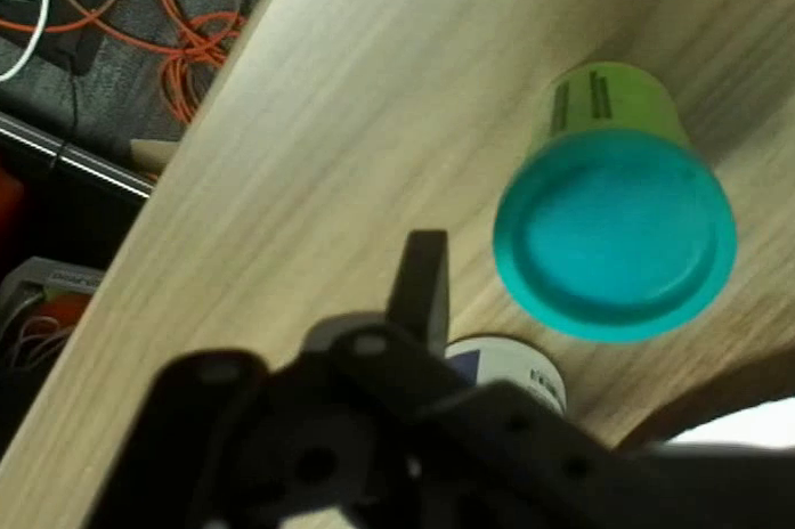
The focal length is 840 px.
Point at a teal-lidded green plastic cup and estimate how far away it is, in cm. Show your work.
Position in the image: (611, 227)
Edge pixels: (523, 166), (734, 258)
Span in pixels = √((734 − 523)² + (258 − 166)²) = 230 px
True span ≈ 4.8 cm
Distance from the camera = focal length × true span / span in pixels = 840 × 4.8 / 230 = 17.5 cm
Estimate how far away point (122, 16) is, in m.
1.38
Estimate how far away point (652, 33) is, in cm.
20.9
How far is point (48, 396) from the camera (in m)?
0.29
